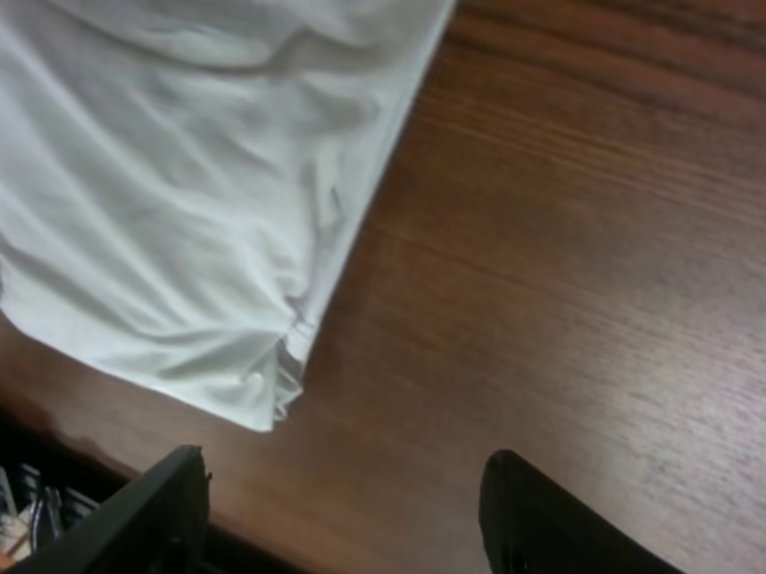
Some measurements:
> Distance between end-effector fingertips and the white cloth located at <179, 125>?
15.9 cm
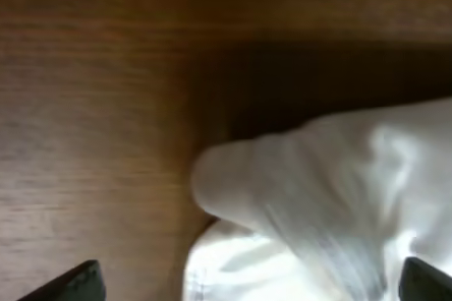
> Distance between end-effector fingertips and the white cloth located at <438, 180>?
6.9 cm
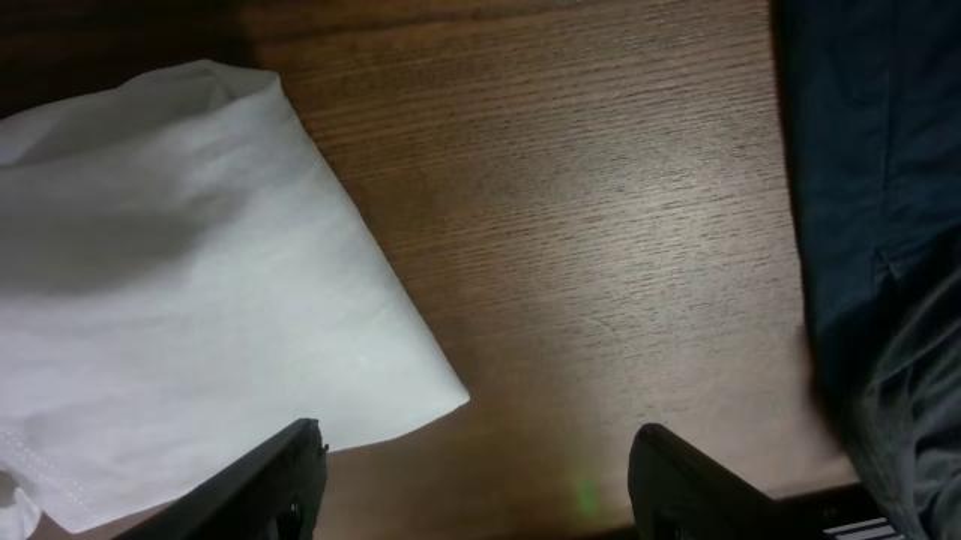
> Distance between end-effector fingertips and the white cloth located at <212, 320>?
12.8 cm
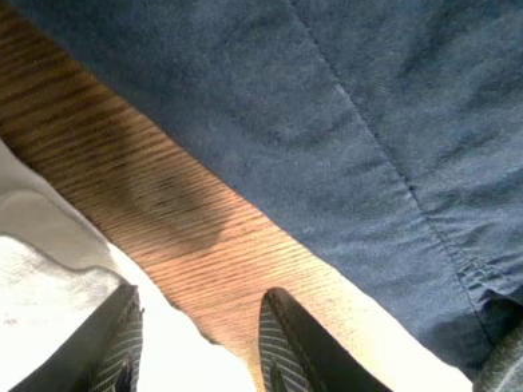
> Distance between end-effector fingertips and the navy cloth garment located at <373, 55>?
6.3 cm
